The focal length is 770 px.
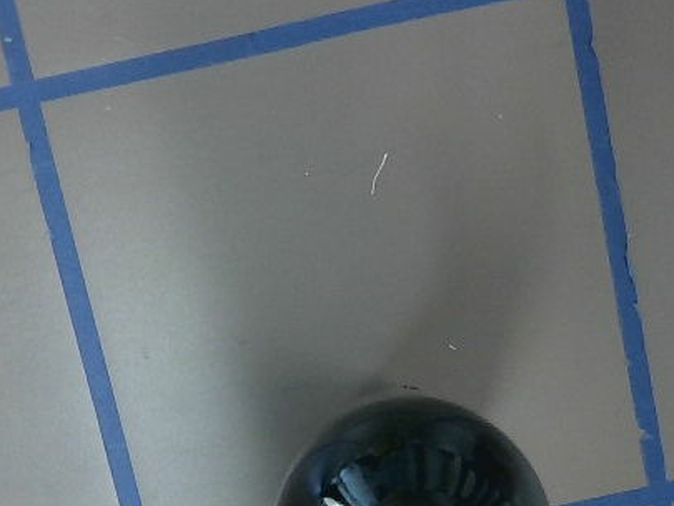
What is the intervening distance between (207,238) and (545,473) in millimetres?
189

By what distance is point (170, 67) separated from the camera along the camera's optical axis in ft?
1.11

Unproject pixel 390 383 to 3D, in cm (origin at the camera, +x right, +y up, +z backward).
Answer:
(2.4, -6.0, -34.9)

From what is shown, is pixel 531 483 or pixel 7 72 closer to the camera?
pixel 531 483

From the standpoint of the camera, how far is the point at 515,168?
1.119 feet

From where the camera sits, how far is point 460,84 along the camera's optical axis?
338mm

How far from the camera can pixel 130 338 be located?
0.35 metres

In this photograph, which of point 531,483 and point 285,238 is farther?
point 285,238

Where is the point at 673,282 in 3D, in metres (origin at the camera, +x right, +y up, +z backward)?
(0.153, -0.013, -0.344)

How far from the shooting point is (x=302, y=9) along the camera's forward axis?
337 millimetres

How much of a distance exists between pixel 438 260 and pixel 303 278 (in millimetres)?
61

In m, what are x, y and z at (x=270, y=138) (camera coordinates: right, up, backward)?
(-0.029, 0.050, -0.341)

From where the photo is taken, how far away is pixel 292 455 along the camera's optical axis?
1.156 ft

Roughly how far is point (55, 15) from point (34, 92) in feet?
0.11

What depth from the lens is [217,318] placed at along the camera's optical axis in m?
0.35

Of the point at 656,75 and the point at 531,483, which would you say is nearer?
the point at 531,483

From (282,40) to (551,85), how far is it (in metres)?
0.12

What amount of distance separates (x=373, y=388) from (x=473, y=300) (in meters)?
0.06

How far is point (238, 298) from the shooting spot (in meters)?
0.35

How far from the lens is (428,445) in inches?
7.43

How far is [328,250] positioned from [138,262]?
8.4 centimetres
